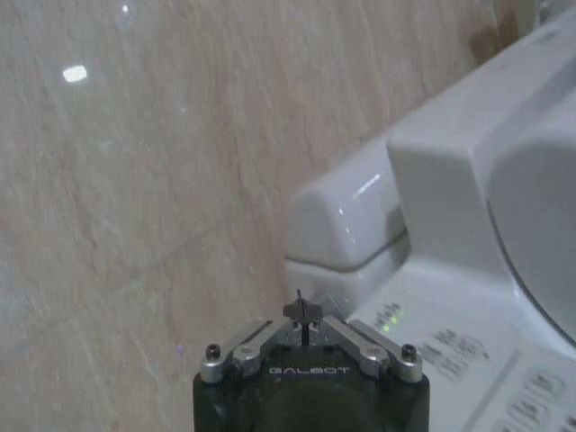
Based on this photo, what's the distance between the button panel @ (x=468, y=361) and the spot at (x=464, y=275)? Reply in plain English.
As the crow flies, the button panel @ (x=468, y=361) to the spot at (x=464, y=275) is 5.3 centimeters.
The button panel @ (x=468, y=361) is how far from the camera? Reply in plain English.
Along the camera's viewing axis, the button panel @ (x=468, y=361) is 14.8 centimeters out.
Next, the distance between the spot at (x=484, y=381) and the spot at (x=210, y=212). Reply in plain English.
The distance of the spot at (x=484, y=381) from the spot at (x=210, y=212) is about 31.9 centimeters.
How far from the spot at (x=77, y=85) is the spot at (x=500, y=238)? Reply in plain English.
A string stretched from the spot at (x=500, y=238) to the spot at (x=77, y=85) would measure 40.8 centimeters.
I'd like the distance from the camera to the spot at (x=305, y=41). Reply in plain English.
The distance between the lens and the spot at (x=305, y=41) is 45.2 centimeters.
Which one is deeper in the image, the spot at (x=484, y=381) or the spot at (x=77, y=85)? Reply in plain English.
Between the spot at (x=77, y=85) and the spot at (x=484, y=381), the more distant from the lens is the spot at (x=77, y=85).
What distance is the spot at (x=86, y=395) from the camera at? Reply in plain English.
The camera is separated from the spot at (x=86, y=395) by 31.3 centimeters.
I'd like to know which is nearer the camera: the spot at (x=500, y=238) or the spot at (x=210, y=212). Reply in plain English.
Comparing how far the spot at (x=500, y=238) and the spot at (x=210, y=212) are from the camera, the nearer is the spot at (x=500, y=238).
